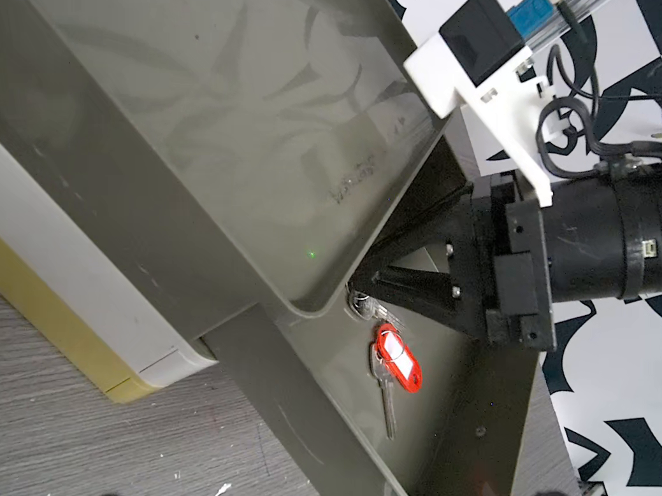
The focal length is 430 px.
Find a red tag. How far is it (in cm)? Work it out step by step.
Location: (395, 354)
Endpoints: (378, 327), (417, 390)
Apparent size = sqrt((417 - 378)**2 + (390 - 327)**2) = 74 px
Physical size ~ 4.8 cm
Depth = focal length * physical size / apparent size = 430 * 4.8 / 74 = 27.9 cm
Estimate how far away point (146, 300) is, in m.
0.178
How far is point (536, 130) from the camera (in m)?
0.192
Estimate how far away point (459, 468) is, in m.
0.250
